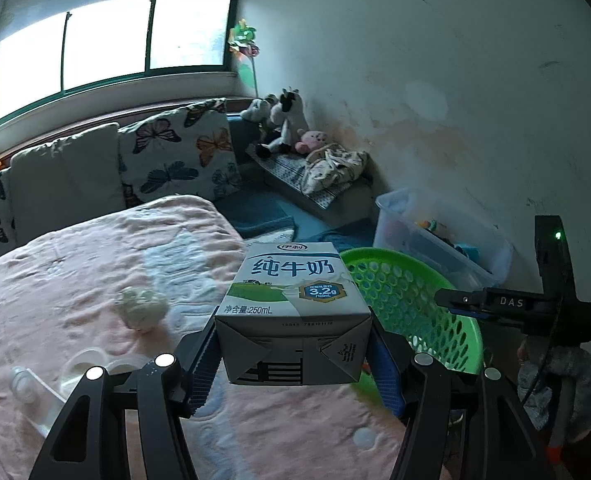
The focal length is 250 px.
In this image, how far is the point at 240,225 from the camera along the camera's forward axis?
0.993 metres

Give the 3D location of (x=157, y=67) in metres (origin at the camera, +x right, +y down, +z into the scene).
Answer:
(-1.029, -1.309, 1.376)

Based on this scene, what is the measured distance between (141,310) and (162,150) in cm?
95.0

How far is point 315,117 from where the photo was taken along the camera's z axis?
1.218 m

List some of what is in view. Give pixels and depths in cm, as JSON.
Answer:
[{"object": "milk carton", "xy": [293, 308], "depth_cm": 9.9}, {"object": "crumpled white tissue", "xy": [141, 309], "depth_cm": 21.9}]

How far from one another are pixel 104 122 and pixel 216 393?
1.534m

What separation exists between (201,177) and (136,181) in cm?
30.6

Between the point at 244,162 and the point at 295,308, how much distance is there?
1327mm

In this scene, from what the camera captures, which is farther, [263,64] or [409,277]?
[263,64]

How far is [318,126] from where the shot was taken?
1.223m

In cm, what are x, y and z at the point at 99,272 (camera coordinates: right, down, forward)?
(-29.9, 4.7, 30.1)

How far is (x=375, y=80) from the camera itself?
87.6cm

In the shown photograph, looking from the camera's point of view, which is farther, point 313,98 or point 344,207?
point 313,98

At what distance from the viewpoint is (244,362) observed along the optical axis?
0.098 metres

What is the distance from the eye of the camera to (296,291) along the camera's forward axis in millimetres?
113

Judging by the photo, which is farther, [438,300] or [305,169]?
[305,169]

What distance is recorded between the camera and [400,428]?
184 millimetres

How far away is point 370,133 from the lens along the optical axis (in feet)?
3.298
